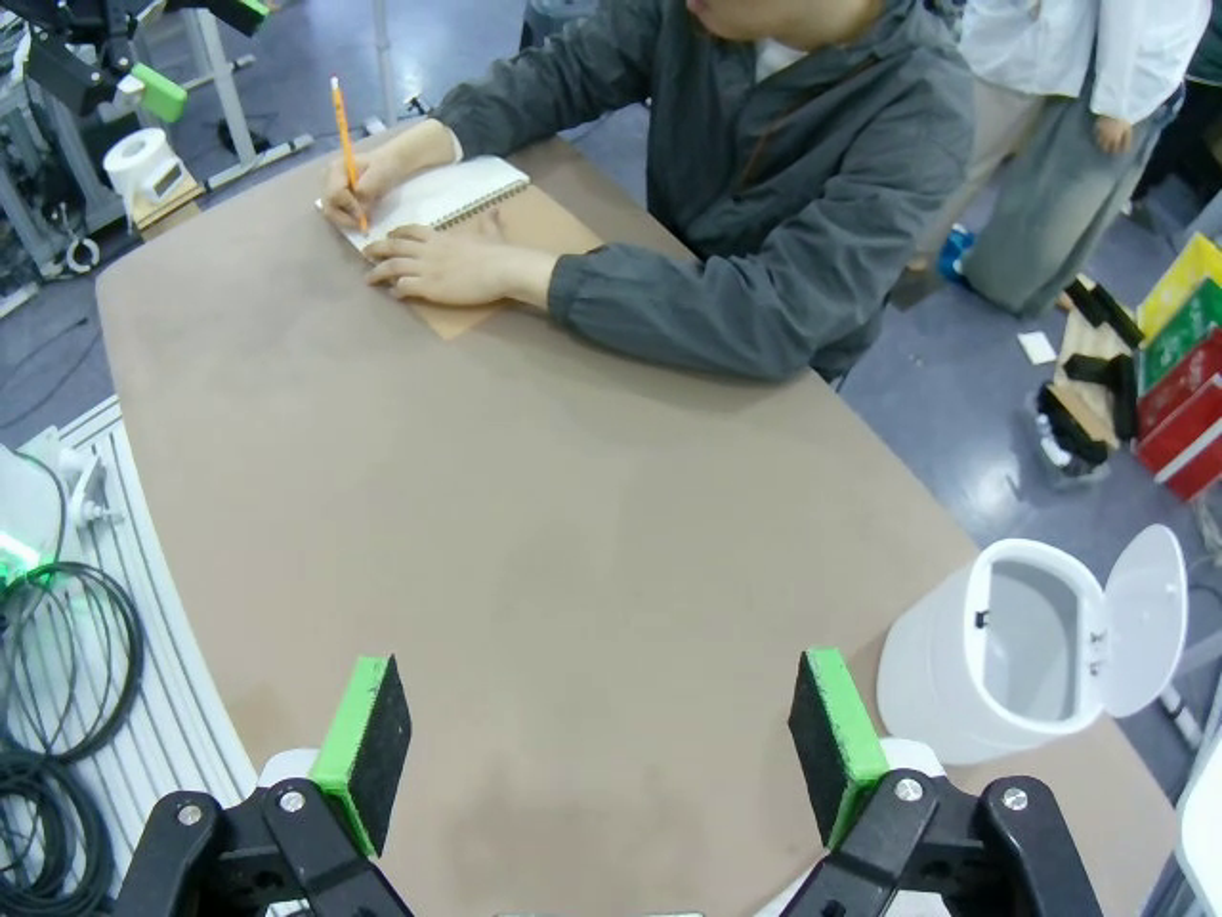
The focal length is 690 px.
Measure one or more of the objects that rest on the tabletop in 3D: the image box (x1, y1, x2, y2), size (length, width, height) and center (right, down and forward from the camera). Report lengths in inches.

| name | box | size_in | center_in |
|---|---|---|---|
| white trash bin | [878, 525, 1188, 764] | [5.4, 5.3, 9.1] | [10.8, 5.0, 15.7] |

